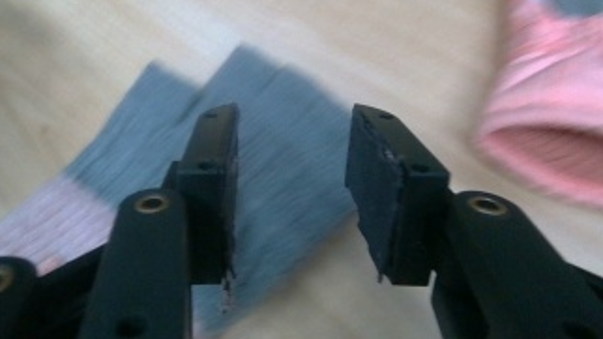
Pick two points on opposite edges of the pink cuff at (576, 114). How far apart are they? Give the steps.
Physical span ≈ 7.3 cm
Endpoints: (559, 193), (599, 15)
Span in the image = √((599 − 559)² + (193 − 15)²) = 182 px
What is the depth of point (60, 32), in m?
0.23
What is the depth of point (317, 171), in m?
0.17
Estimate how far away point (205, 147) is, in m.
0.08
